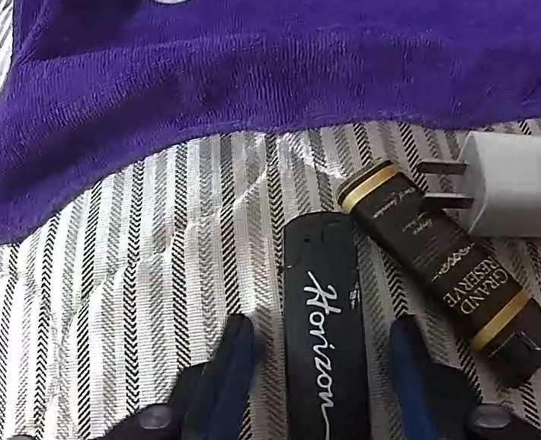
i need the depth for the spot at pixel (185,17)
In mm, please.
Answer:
193 mm
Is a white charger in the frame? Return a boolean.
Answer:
true
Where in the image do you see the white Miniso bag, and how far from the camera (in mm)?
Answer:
I can't spot any white Miniso bag.
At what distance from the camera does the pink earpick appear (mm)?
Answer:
This image doesn't seem to have a pink earpick in it.
